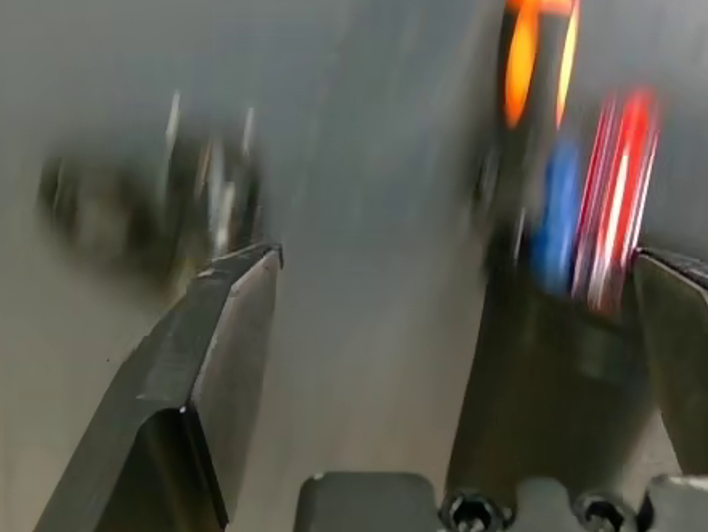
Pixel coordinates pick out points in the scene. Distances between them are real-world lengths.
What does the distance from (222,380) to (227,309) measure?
0.037 ft

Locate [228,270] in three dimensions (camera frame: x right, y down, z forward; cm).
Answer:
(-2.2, 0.1, 11.2)

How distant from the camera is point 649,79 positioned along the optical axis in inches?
9.77

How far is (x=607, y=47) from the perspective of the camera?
23.6 cm

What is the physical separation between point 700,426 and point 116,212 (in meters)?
0.174

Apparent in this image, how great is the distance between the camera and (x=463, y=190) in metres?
0.261

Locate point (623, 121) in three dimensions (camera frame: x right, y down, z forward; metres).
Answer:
(0.104, -0.056, 0.233)

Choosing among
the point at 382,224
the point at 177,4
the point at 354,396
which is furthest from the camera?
the point at 354,396

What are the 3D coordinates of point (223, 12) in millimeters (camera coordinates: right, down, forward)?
(-42, -82, 204)

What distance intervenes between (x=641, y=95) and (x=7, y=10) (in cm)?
23.0

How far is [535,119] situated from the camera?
203 mm

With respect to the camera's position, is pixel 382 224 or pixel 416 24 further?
pixel 382 224

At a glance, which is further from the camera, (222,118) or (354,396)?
(354,396)

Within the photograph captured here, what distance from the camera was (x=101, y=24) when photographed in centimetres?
20.0

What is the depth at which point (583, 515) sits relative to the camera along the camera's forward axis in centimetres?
6.2

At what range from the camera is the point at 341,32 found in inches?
8.45

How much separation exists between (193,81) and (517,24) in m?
0.112

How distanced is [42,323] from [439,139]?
0.171 meters

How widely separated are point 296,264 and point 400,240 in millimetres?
45

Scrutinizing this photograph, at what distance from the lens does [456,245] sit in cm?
27.8

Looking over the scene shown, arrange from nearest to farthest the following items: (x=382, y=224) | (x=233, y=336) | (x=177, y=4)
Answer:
1. (x=233, y=336)
2. (x=177, y=4)
3. (x=382, y=224)

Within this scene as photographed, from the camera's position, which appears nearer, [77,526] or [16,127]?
[77,526]

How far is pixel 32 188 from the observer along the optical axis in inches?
8.93
